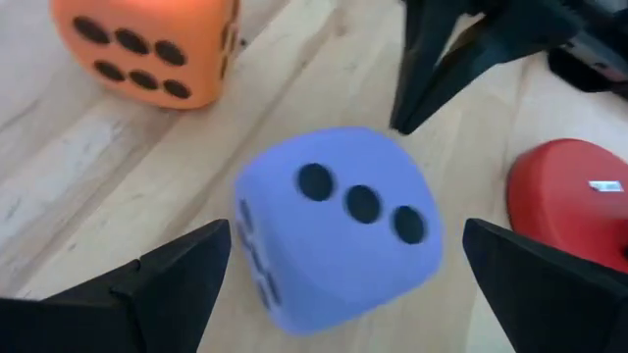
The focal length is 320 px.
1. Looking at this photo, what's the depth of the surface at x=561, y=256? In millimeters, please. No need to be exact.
Approximately 76 millimetres.
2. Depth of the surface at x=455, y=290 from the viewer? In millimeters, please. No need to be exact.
Approximately 217 millimetres.
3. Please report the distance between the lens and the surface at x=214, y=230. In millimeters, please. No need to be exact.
Approximately 94 millimetres.
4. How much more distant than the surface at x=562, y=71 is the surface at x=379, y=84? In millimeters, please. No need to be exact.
Approximately 98 millimetres.
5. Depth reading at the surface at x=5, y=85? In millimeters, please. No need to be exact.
Approximately 190 millimetres.
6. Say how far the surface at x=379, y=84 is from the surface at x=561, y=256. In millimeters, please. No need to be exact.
Approximately 222 millimetres.
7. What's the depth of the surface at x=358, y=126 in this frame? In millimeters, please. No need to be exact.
Approximately 250 millimetres.
